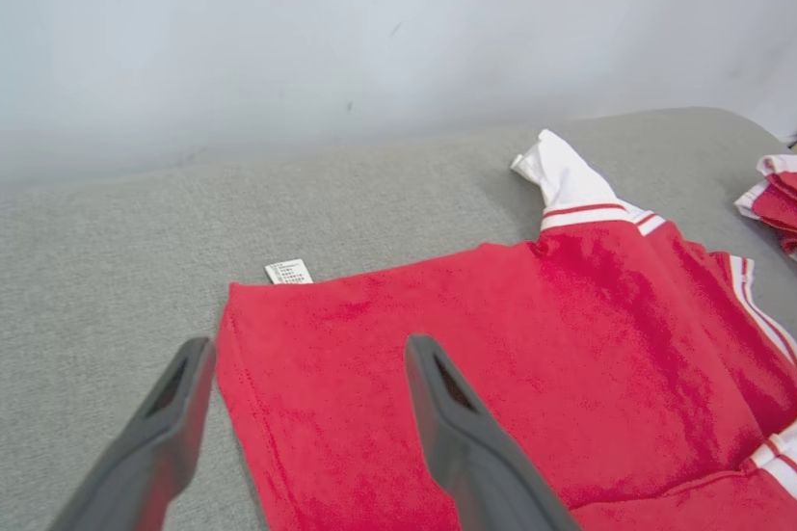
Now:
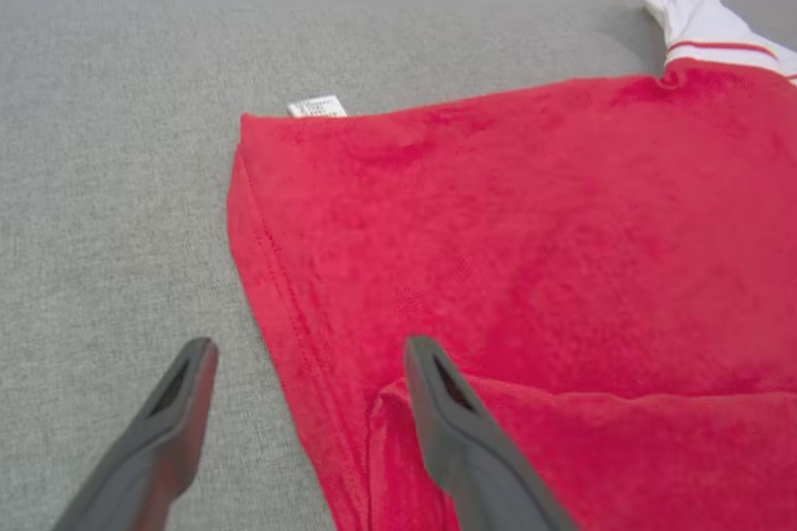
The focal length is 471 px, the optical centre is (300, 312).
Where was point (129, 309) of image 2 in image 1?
out of view
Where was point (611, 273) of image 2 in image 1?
out of view
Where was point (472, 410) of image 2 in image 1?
on the gripper
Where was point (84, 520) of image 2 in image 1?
on the gripper
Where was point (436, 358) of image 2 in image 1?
on the gripper
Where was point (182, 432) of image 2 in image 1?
on the gripper
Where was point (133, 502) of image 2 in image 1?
on the gripper
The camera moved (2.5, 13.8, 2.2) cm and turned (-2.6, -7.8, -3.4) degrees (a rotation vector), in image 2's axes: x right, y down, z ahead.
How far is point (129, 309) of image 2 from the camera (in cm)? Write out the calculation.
Same point in image 1: out of view, so can't triangulate
Depth by eye ≈ 18.0 cm
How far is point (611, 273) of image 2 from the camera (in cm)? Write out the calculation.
Same point in image 1: out of view, so can't triangulate
Depth by eye ≈ 19.4 cm
